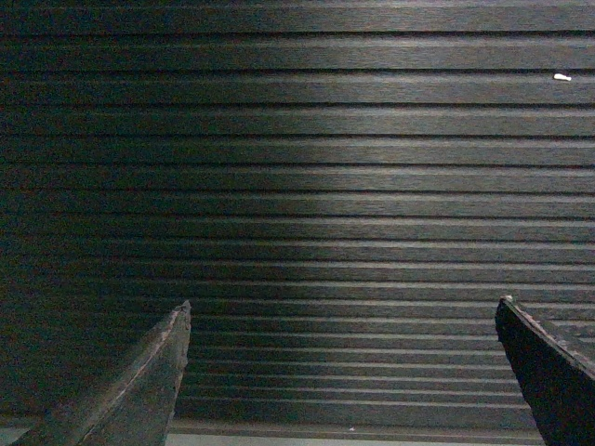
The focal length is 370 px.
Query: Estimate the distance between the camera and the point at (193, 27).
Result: The photo places the point at (193, 27) at a depth of 25.1 centimeters.
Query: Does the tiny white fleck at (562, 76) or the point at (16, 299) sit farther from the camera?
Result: Looking at the tiny white fleck at (562, 76) and the point at (16, 299), the one further back is the point at (16, 299).
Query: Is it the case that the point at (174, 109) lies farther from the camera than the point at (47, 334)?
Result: no
